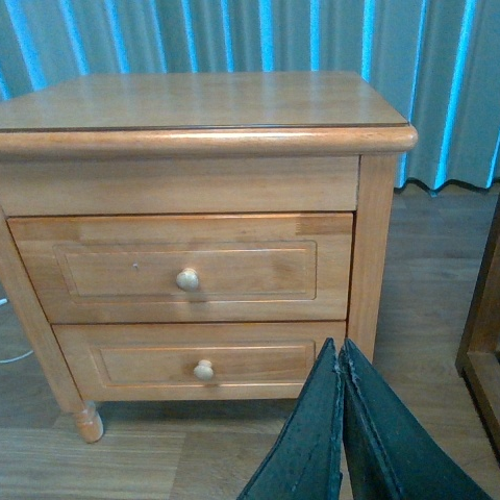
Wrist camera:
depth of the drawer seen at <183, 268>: 48 cm
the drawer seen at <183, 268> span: 37 cm
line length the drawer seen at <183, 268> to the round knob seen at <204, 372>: 16 cm
